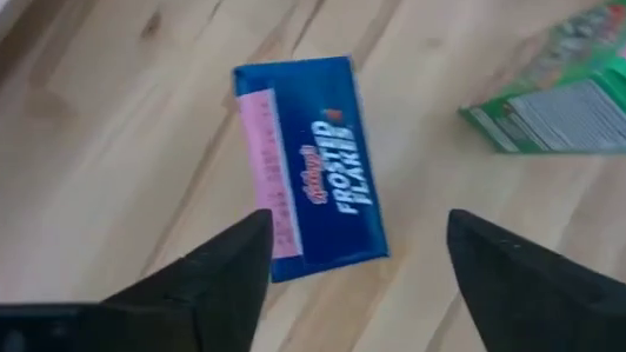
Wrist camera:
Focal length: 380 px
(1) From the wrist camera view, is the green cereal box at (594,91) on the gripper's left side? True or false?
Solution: False
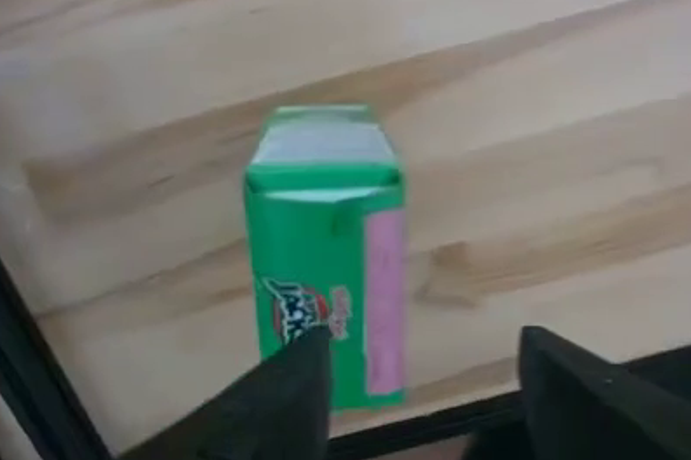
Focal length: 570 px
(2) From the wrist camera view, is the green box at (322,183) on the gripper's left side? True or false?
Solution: True
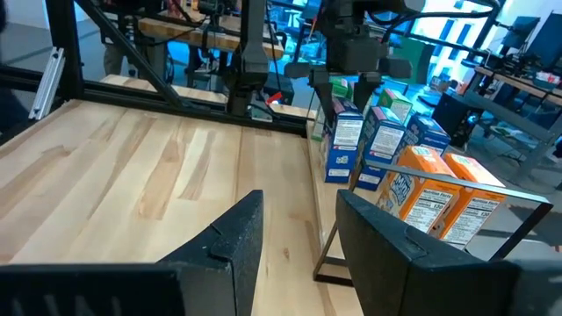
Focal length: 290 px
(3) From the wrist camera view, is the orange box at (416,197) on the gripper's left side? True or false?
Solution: False
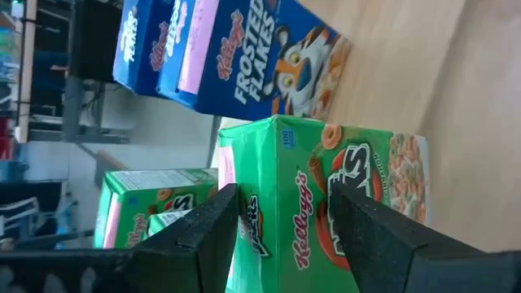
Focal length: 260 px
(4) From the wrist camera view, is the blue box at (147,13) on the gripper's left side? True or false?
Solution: True
